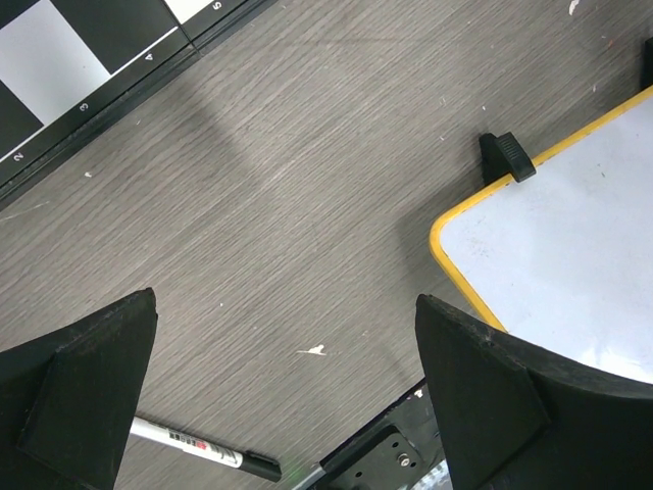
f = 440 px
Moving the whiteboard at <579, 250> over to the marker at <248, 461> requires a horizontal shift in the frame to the left.
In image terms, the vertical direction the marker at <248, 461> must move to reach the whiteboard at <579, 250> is up.
